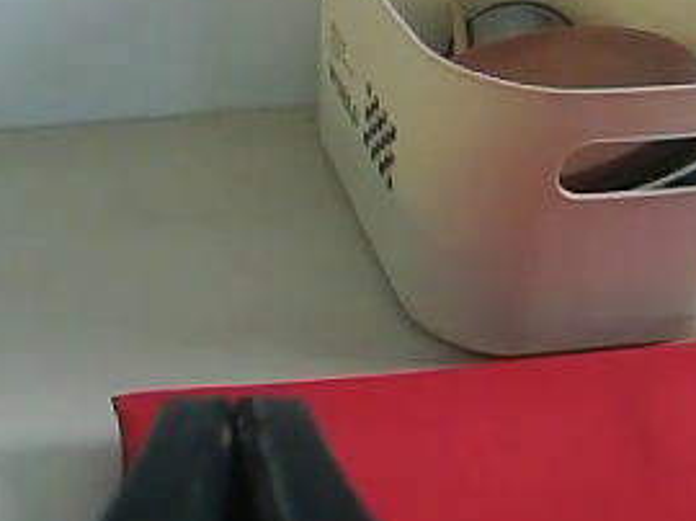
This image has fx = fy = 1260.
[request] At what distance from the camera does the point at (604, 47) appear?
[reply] Somewhere near 60.4 cm.
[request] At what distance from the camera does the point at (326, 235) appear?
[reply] Somewhere near 62.8 cm.
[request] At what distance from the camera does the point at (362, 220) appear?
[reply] Somewhere near 62.0 cm.
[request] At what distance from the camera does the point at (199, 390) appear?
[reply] Somewhere near 53.3 cm.
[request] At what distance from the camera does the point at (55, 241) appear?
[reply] Somewhere near 60.7 cm.
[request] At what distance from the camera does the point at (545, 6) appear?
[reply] Somewhere near 70.2 cm.
